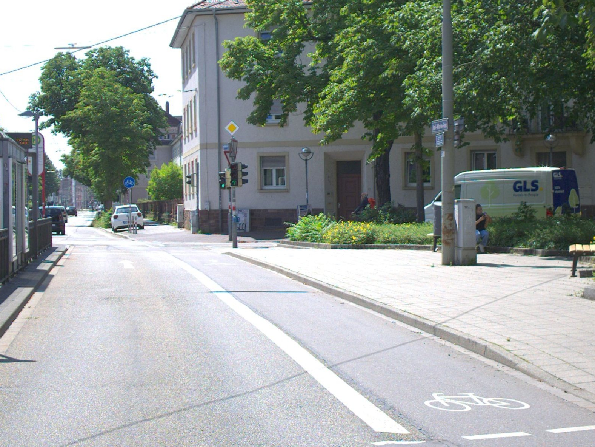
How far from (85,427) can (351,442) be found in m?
1.89

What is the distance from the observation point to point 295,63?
167ft

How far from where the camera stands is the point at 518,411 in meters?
10.0

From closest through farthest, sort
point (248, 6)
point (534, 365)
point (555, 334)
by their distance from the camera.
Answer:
point (534, 365)
point (555, 334)
point (248, 6)

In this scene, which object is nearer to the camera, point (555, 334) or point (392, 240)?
point (555, 334)

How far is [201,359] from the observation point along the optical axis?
12788 millimetres

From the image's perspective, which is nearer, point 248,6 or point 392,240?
point 392,240

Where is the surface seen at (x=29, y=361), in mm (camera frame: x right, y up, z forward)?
(-2573, -1321, 12412)

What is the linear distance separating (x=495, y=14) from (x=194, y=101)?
42950mm

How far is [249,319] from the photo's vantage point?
1690cm

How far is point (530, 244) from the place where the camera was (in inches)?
1159

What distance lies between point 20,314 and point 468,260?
12669 millimetres

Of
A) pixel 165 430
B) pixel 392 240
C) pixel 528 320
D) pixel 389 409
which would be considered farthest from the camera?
pixel 392 240

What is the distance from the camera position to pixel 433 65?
36481 millimetres

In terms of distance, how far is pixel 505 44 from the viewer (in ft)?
91.7

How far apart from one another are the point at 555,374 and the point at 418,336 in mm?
3527

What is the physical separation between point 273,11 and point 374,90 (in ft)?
40.6

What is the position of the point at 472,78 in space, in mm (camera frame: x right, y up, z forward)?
(4083, 3352, 30211)

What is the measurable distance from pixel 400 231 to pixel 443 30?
18.5 ft

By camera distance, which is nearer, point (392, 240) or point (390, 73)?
point (392, 240)

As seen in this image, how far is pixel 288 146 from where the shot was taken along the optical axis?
59.0 m

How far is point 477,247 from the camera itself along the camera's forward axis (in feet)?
87.0

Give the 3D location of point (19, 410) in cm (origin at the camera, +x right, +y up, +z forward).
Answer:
(-211, -140, 975)
